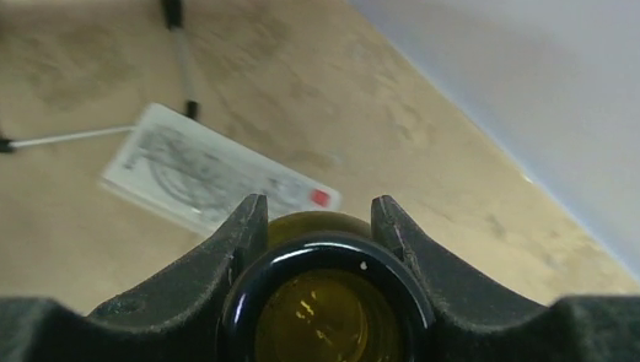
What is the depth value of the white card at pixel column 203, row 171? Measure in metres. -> 0.425 metres.
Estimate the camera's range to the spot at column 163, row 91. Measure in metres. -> 0.448 metres.
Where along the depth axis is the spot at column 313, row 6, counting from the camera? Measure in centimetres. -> 52.9 centimetres.
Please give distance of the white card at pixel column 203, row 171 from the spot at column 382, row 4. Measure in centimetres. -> 24.7 centimetres.
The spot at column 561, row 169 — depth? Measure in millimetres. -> 489 millimetres.
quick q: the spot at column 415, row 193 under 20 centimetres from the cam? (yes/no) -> No.
